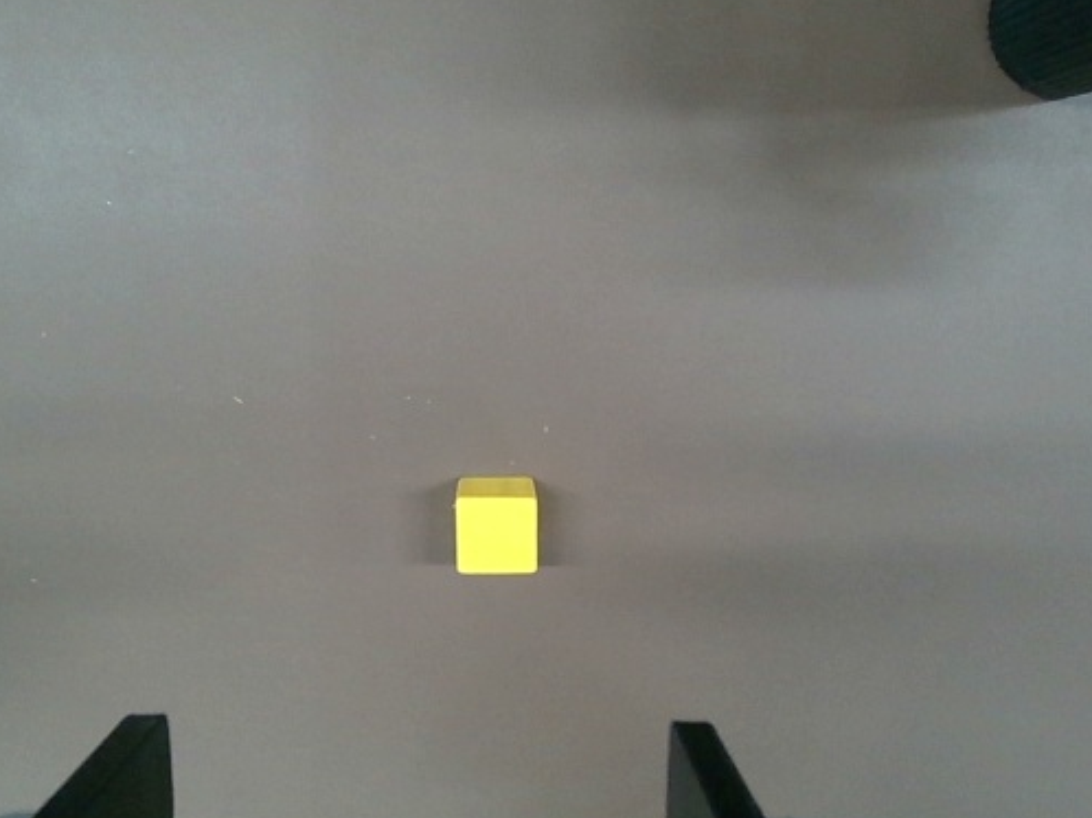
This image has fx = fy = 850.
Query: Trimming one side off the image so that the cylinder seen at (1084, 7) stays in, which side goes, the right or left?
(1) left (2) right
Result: 1
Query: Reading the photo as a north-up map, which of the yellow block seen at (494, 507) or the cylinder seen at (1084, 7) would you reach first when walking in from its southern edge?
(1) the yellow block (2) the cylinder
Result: 1
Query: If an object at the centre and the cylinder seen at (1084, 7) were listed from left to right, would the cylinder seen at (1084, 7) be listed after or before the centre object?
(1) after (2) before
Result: 1
